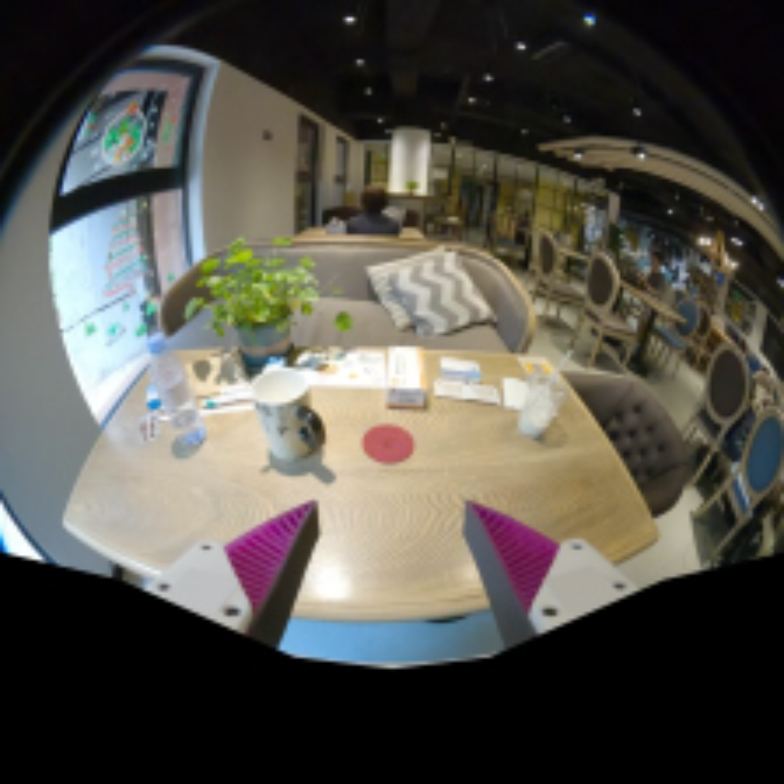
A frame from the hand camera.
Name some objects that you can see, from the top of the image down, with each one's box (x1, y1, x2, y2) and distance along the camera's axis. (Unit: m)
1. white cylindrical lamp: [388, 126, 430, 196]; 3.884 m
2. gray sofa: [161, 234, 536, 354]; 1.494 m
3. potted green plant: [186, 238, 318, 371]; 0.567 m
4. zigzag patterned pillow: [368, 245, 444, 329]; 1.449 m
5. zigzag patterned pillow: [388, 252, 497, 336]; 1.350 m
6. clear plastic bottle: [147, 332, 206, 444]; 0.385 m
7. white paper card: [298, 350, 385, 388]; 0.702 m
8. white ceramic mug: [252, 368, 326, 462]; 0.429 m
9. clear glass cup: [518, 374, 567, 438]; 0.513 m
10. white paper card: [504, 378, 528, 410]; 0.678 m
11. red round coaster: [364, 424, 413, 462]; 0.526 m

